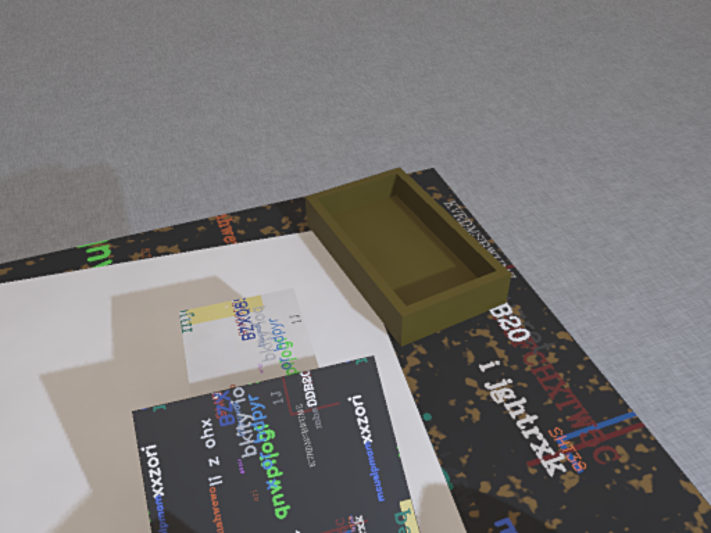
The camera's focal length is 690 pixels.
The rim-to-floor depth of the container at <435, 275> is 2.1 centimeters.
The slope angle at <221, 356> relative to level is 0 deg.
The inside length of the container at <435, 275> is 13.4 centimeters.
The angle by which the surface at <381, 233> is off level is 0 deg.
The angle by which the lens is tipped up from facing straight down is 49 deg.
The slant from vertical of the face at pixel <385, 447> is 58 deg.
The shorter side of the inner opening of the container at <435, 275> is 7.1 centimeters.
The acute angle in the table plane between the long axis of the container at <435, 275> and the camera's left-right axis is 62 deg.
